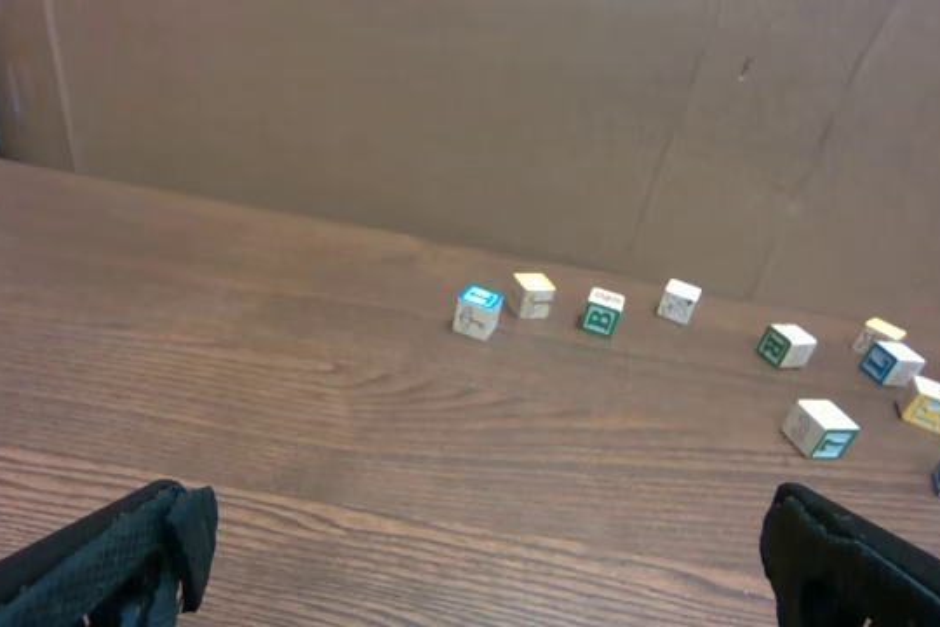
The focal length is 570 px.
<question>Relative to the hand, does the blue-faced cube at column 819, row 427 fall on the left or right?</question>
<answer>right</answer>
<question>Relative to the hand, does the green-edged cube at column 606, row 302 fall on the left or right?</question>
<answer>right</answer>
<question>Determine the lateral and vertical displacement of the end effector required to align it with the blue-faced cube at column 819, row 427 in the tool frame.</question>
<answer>24.7 cm to the right / 17.1 cm down</answer>
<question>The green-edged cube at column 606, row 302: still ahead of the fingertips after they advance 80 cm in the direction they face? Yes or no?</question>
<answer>no</answer>
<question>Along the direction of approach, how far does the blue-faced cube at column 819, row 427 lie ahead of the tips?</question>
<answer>24.8 cm</answer>
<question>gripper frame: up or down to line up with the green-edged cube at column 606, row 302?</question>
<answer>down</answer>
